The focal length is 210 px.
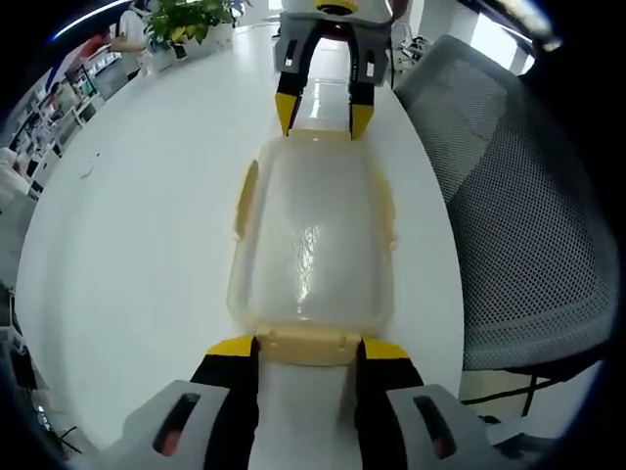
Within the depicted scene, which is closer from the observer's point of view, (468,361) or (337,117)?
(468,361)

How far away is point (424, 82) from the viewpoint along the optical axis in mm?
234

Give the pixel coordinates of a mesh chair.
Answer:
(528, 245)

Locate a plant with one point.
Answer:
(186, 20)

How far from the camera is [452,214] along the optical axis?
0.639ft

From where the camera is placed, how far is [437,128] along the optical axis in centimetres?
22.9

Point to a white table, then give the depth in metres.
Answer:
(137, 245), 0.155 metres

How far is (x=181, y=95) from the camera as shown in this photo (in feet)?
0.923

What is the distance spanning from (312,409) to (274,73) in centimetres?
47.9

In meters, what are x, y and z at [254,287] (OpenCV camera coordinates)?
(-0.038, 0.030, 0.135)

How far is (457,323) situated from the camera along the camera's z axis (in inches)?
5.28

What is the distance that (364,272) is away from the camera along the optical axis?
5.60 inches

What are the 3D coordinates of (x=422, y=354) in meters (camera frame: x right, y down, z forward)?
(0.086, 0.086, 0.125)

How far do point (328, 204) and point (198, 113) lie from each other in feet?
0.873

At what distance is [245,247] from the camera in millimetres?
147

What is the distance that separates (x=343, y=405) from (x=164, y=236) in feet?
0.673

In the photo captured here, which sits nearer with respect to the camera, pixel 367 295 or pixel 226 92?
pixel 367 295

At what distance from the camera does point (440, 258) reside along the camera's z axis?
15.7 centimetres

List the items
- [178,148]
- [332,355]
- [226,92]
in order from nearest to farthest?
[332,355]
[178,148]
[226,92]

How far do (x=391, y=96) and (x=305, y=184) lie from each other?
27.0cm
